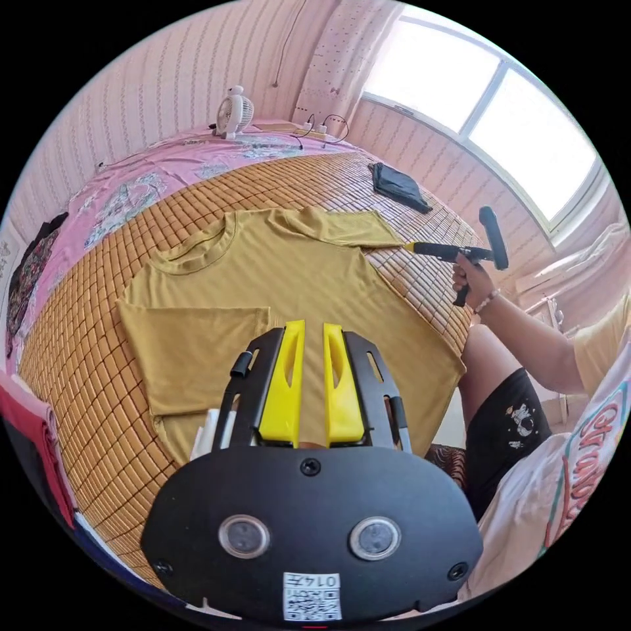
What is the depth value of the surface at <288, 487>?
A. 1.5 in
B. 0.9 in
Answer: A.
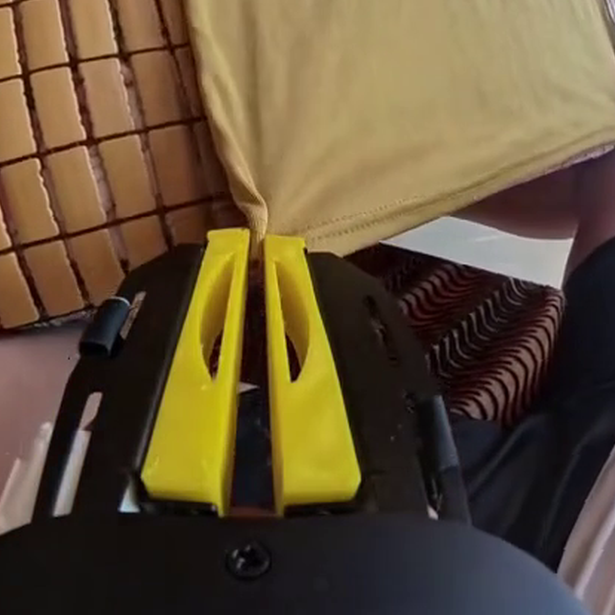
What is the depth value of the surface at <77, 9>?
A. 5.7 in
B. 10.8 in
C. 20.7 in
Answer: A.
